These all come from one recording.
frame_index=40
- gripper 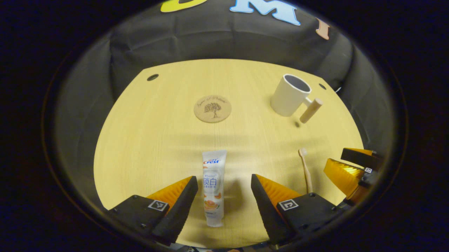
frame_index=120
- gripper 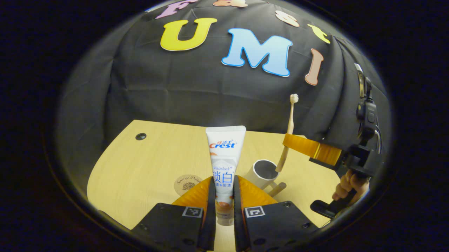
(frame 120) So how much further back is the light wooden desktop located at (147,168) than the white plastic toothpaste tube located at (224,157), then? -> 210 mm
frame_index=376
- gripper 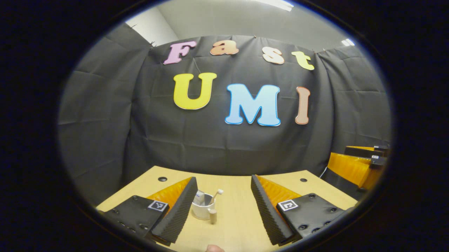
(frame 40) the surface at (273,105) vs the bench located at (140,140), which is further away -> the surface at (273,105)
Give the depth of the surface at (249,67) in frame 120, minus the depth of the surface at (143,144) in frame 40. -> 349 mm
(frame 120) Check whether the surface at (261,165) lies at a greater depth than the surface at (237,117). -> no
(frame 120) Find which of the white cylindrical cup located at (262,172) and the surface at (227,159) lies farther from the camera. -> the white cylindrical cup located at (262,172)
